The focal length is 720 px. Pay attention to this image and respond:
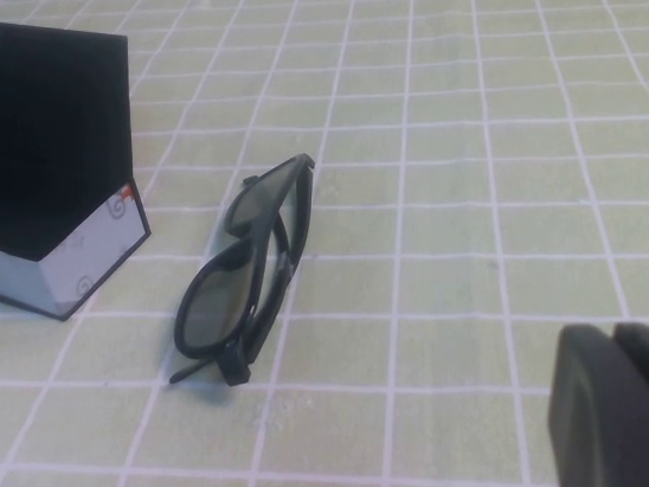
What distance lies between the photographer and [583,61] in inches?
19.58

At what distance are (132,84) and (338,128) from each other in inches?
6.75

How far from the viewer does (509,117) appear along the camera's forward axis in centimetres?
44.7

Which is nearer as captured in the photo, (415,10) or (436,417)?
(436,417)

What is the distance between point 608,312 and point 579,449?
23.3 centimetres

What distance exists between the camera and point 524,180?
0.398m

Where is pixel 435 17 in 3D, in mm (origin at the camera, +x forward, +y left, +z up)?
(575, -88, 180)

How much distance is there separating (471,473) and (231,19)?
0.457 m

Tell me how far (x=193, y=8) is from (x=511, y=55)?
282 mm

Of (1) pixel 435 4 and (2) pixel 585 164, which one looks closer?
(2) pixel 585 164

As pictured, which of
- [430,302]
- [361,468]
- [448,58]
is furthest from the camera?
[448,58]

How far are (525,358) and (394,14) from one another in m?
0.366

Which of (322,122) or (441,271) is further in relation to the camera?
(322,122)

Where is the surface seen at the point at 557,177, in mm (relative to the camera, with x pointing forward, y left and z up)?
(397, -129, 37)

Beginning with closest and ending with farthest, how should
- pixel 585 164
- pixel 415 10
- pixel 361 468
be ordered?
pixel 361 468, pixel 585 164, pixel 415 10

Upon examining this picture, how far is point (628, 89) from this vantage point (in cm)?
46.3

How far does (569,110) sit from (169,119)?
257mm

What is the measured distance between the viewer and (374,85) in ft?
1.617

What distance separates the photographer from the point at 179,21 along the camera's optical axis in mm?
613

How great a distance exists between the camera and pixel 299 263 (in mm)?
360

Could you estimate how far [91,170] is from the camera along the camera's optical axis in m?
0.364

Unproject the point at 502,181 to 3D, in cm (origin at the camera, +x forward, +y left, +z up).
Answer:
(39.8, -9.9, 3.4)

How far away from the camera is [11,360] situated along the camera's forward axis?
329 millimetres
